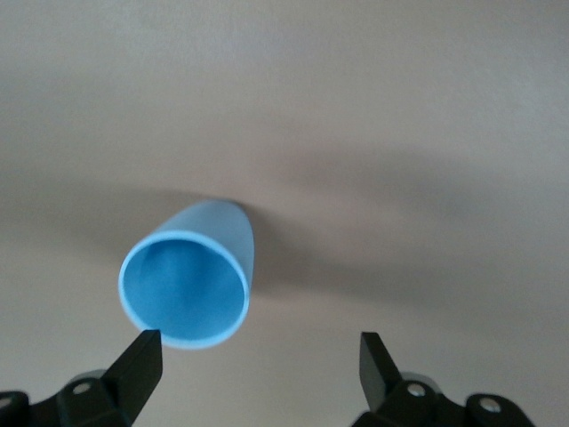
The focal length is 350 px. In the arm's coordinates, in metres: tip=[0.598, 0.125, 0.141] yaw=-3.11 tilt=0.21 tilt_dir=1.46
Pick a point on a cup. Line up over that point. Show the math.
Cup: pixel (184, 277)
Going straight down, the gripper lands at: (276, 233)
Offset right in the picture ~ -0.071 m
Offset up in the picture ~ -0.021 m
Picture right, in the arm's axes = (cos(yaw), sin(yaw)) = (cos(-3.11), sin(-3.11)) = (-1.000, -0.032)
Picture up, in the arm's axes = (-sin(yaw), cos(yaw)) = (0.032, -1.000)
Move = offset right * picture right + offset up * picture up = -0.071 * (-1.000, -0.032) + (-0.021) * (0.032, -1.000) = (0.070, 0.023) m
New position = tip + move = (0.598, 0.125) + (0.070, 0.023) = (0.668, 0.148) m
Distance to move = sqrt(0.070**2 + 0.023**2) = 0.074 m
Lined up before the move (within 0.02 m)? 0.074 >= 0.02, so no
